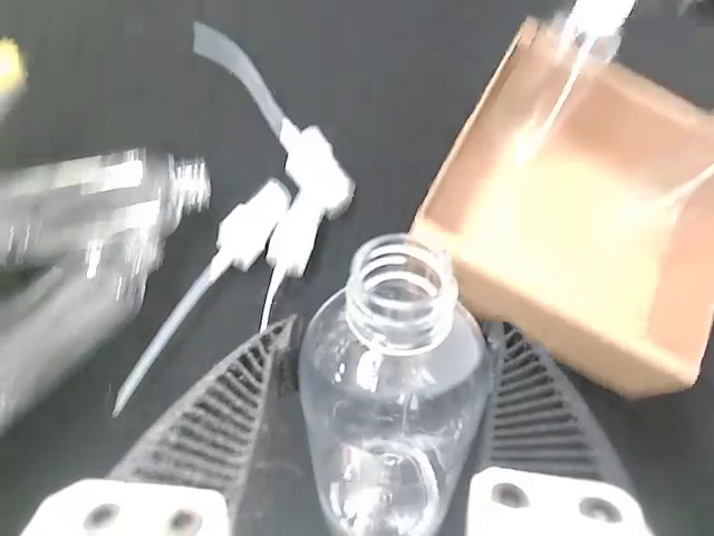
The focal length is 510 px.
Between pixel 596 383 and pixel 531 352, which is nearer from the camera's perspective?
pixel 531 352

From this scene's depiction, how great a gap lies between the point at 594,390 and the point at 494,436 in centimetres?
23.6

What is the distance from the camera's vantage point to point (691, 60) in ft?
1.349

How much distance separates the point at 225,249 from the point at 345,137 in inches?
4.57

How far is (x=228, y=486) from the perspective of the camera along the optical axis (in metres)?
0.083

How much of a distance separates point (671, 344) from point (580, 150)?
0.472 feet

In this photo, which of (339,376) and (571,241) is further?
(571,241)

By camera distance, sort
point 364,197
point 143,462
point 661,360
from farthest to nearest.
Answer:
point 364,197
point 661,360
point 143,462

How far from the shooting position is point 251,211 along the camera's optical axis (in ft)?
1.021

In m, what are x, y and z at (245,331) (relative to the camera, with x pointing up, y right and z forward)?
(-0.040, -0.060, 0.289)

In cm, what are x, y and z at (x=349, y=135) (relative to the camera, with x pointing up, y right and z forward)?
(8.6, -0.1, 34.8)

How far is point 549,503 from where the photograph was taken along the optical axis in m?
0.074

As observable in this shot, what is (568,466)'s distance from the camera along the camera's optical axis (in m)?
0.084

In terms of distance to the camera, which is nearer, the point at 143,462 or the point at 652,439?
the point at 143,462

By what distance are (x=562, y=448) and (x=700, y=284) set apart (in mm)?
247

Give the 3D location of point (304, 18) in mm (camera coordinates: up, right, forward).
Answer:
(183, -35, 384)

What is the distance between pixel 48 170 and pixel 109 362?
128 mm

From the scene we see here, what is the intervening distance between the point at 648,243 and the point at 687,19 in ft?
0.727

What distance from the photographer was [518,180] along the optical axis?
0.352m

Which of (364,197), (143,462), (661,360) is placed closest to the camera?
(143,462)

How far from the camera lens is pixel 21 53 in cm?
33.8

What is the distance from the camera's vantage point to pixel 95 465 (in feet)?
0.846

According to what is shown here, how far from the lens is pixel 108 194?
29.8 cm
